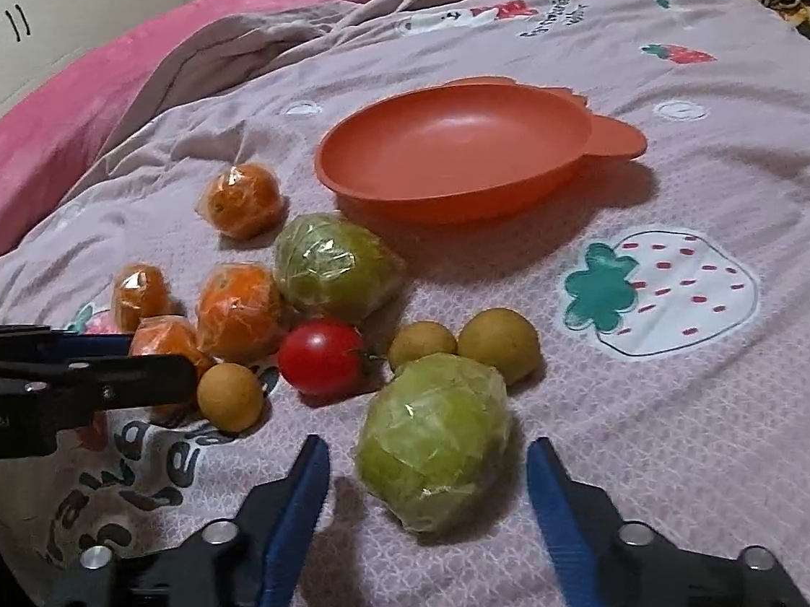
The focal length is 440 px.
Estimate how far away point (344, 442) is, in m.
0.139
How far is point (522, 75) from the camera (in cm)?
27.4
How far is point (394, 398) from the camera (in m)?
0.115
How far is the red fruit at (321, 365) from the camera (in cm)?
15.4
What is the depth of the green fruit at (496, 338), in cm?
14.1
